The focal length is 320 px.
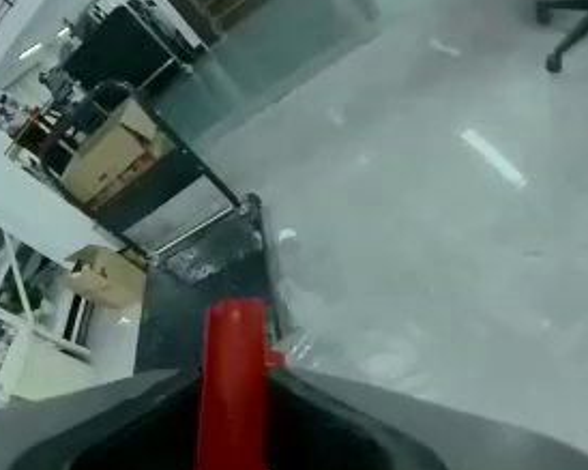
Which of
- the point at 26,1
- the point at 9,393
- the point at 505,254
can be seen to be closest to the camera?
the point at 505,254

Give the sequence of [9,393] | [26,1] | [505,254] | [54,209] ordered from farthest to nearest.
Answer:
1. [26,1]
2. [54,209]
3. [9,393]
4. [505,254]

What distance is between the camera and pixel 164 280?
125.2 cm

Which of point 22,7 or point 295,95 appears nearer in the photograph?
point 295,95

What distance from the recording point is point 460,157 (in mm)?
1042

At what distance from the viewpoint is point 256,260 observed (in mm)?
1055

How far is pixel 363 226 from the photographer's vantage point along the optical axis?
1.105m

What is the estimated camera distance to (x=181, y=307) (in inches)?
43.91

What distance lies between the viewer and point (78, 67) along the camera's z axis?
212.7cm

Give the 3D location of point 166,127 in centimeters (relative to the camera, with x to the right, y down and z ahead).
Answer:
(-39.9, -34.1, 93.7)

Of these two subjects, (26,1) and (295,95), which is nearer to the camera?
(295,95)

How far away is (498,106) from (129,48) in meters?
2.530

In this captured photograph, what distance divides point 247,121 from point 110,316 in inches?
51.60

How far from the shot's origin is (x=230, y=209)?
4.118 ft

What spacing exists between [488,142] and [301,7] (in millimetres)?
1674

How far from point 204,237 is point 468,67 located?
1314 mm

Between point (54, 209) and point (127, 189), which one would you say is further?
point (54, 209)

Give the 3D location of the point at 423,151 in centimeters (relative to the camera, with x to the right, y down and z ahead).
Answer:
(47.4, -29.5, 113.7)

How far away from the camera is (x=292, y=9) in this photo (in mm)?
2030

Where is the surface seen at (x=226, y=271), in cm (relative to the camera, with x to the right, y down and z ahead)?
(-23.1, 12.8, 109.7)

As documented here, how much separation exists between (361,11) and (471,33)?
1.760ft

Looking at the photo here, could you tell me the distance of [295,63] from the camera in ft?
4.821

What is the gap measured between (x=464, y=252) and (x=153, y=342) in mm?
1066
